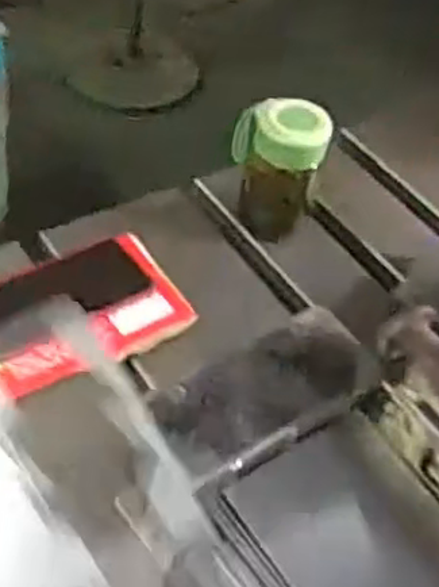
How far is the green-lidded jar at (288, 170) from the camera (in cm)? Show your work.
Endpoints: (310, 100), (256, 238)
True size: about 14.1 cm
Size in the image = sqrt((310 - 256)^2 + (238 - 100)^2) = 148 px
Focal length: about 880 px
Distance from the camera = focal length * true size / size in the image = 880 * 14.1 / 148 = 83.8 cm
